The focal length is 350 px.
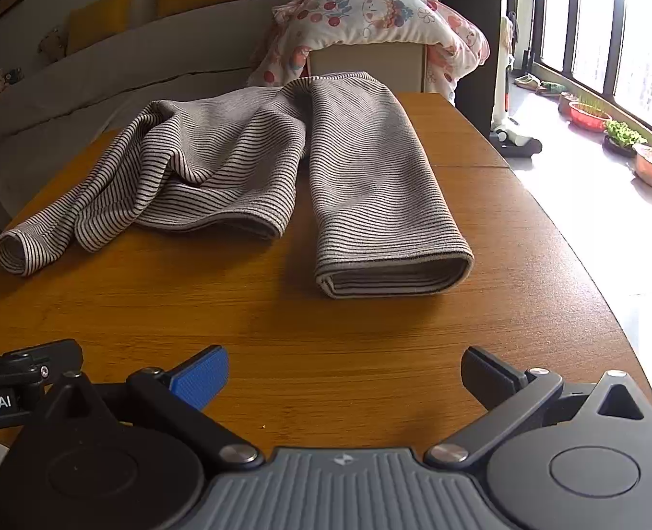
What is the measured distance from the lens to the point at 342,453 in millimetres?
57

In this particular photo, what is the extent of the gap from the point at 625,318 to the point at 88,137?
1.63 metres

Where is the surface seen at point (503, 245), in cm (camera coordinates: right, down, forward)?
(12.1, -1.4, 22.4)

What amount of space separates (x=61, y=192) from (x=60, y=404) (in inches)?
16.69

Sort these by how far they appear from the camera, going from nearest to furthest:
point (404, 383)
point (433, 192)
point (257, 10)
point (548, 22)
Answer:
point (404, 383) → point (433, 192) → point (257, 10) → point (548, 22)

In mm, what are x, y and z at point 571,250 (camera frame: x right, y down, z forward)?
(175, -10, 214)

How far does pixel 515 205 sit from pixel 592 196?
1417 millimetres

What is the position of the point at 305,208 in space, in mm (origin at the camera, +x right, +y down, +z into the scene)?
(-16, -42, 266)

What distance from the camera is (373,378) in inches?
6.26

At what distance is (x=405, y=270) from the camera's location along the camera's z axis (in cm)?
19.1

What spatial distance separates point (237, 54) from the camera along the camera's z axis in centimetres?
111.1

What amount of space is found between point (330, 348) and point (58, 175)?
0.50m

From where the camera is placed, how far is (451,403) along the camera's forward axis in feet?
0.47

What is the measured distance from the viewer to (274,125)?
301 mm

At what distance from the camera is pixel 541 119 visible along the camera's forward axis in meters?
1.89

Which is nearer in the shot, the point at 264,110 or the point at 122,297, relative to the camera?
the point at 122,297

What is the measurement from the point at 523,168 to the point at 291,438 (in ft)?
5.35

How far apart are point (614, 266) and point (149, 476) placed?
133.3 cm

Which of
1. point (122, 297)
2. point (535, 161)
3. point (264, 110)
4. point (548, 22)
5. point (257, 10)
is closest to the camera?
point (122, 297)

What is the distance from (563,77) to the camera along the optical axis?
229.6 centimetres

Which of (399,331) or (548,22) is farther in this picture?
(548,22)

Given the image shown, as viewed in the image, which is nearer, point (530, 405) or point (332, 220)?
point (530, 405)

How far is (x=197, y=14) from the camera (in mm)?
1050
